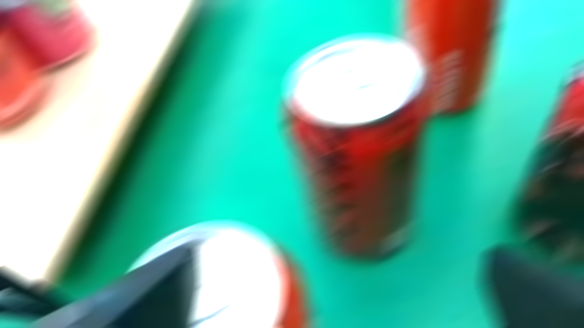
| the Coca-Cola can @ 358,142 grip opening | 56 mm |
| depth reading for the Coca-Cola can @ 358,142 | 179 mm |
